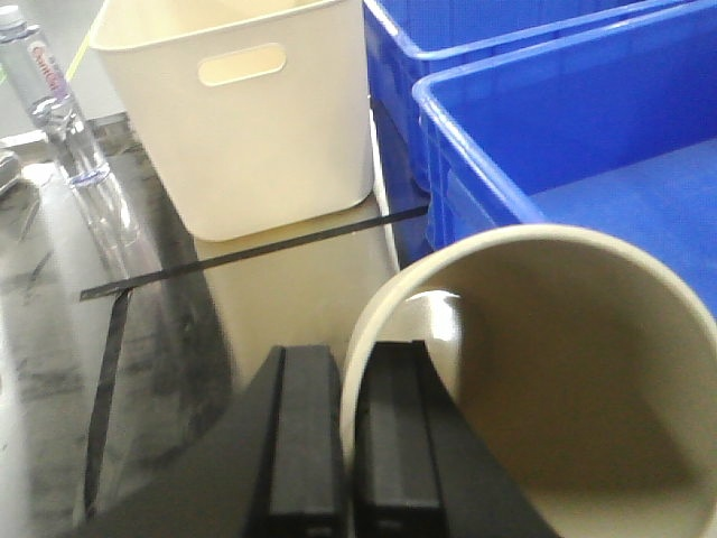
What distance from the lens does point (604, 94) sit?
1.709 ft

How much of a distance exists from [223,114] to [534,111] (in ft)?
0.938

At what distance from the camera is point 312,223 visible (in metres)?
0.627

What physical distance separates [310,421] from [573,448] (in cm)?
9.2

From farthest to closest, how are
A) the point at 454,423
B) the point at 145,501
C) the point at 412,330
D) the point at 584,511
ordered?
the point at 412,330 > the point at 584,511 > the point at 454,423 > the point at 145,501

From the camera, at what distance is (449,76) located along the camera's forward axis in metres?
0.467

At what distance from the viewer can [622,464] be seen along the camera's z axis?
13.5 centimetres

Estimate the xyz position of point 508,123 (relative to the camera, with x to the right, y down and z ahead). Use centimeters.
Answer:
(14.7, -11.1, 50.9)

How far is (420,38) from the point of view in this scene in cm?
80.3

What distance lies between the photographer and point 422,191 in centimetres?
63.6

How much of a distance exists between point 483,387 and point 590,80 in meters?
0.414

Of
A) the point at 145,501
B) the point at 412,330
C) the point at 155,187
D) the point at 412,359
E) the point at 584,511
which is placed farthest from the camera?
the point at 155,187

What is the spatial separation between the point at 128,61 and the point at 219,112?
85 millimetres

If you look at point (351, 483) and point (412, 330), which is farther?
point (412, 330)

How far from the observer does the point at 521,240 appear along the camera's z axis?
0.384 ft

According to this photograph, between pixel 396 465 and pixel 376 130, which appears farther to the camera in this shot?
pixel 376 130

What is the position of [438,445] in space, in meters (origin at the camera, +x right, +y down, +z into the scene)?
(0.014, 0.031, 0.085)

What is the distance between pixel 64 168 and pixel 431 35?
1.770ft

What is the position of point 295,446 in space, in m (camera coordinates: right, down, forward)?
(-0.008, 0.032, 0.087)

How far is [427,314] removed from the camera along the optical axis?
0.202 meters

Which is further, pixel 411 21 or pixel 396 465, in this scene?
pixel 411 21

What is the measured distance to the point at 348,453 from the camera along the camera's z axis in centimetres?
9.4

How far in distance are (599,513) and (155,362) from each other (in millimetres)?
447
